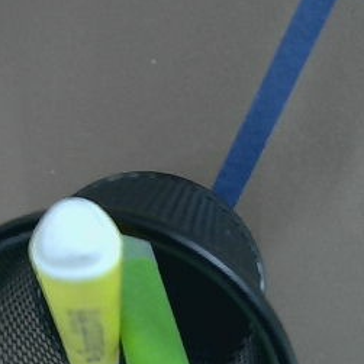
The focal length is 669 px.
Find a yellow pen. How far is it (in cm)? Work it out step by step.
Location: (80, 300)
Edges: (43, 294), (121, 294)
Size in the image = 121 - 43 = 78 px
Physical size ~ 1.5 cm
Distance from the camera = focal length * physical size / size in the image = 669 * 1.5 / 78 = 12.9 cm
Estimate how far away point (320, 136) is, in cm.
21.9
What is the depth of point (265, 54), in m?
0.215
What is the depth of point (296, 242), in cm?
22.8
